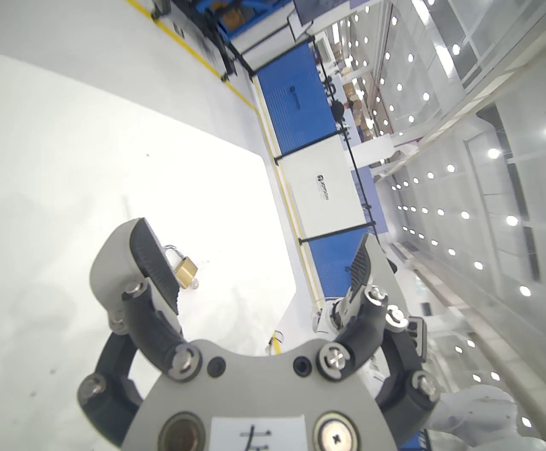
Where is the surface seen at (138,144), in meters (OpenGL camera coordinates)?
(-0.210, 0.135, -0.329)

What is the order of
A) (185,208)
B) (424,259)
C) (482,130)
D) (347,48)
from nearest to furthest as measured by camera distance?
(185,208) → (482,130) → (347,48) → (424,259)

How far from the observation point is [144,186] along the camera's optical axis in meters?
0.323

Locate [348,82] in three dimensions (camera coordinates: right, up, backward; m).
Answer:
(3.105, 5.397, -7.460)

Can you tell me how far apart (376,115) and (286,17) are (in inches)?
301.26

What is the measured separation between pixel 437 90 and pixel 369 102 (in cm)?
226.6

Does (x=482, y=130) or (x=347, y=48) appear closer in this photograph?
(x=482, y=130)

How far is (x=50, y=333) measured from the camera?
0.612ft

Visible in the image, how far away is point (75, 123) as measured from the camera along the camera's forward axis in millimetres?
246

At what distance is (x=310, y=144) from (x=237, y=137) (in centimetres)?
130.2

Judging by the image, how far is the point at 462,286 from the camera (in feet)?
23.542

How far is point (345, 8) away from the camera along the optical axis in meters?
2.093

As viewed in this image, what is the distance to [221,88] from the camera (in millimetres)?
2065

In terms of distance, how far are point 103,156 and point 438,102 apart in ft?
32.550

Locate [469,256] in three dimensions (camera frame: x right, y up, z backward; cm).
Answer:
(797.7, -116.4, -754.5)

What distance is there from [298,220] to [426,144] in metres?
7.614

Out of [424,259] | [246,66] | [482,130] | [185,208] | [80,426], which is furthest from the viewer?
[424,259]

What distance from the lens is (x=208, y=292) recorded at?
0.401 m

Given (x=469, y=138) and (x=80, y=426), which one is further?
(x=469, y=138)

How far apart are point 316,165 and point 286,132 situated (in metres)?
0.659

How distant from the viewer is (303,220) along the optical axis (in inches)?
129.17

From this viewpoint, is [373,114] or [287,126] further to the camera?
[373,114]

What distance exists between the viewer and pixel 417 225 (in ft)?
27.539
